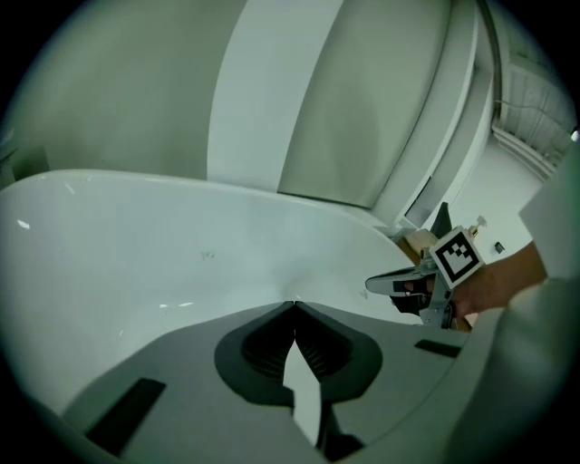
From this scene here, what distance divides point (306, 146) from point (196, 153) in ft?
1.37

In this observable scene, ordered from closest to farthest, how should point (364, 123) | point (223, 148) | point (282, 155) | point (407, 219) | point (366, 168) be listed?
point (223, 148)
point (282, 155)
point (364, 123)
point (366, 168)
point (407, 219)

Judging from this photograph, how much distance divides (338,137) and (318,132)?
0.337ft

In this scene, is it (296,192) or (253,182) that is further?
(296,192)

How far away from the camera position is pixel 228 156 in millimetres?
306

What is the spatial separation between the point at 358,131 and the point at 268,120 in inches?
18.77

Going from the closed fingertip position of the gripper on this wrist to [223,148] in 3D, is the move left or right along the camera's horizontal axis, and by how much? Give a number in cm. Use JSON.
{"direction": "left", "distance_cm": 17.7}

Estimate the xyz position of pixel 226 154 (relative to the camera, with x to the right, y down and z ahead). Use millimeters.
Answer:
(-165, -197, 301)

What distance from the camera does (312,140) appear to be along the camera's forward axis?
19.45 inches

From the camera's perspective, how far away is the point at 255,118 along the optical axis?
265 millimetres

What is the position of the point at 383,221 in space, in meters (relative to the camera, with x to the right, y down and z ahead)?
(0.670, -0.076, 0.885)

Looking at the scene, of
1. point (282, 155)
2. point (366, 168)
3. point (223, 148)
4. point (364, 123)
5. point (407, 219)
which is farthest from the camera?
point (407, 219)

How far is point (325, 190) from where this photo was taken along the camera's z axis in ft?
2.28

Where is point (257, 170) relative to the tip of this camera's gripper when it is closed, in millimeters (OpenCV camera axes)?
(-102, -225, 249)

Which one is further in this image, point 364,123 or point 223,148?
point 364,123

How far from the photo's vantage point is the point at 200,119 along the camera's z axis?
1.014ft

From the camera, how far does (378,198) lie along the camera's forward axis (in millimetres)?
880

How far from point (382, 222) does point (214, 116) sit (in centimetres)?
108.3

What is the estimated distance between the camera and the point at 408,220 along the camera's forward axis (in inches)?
51.57

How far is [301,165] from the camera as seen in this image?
558 millimetres

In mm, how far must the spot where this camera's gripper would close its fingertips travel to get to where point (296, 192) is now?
590

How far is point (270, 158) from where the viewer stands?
1.138 feet

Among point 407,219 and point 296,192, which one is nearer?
point 296,192

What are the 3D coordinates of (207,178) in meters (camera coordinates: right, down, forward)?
(-0.224, -0.145, 0.320)

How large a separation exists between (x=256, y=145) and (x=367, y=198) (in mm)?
812

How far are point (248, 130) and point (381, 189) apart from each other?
0.92 m
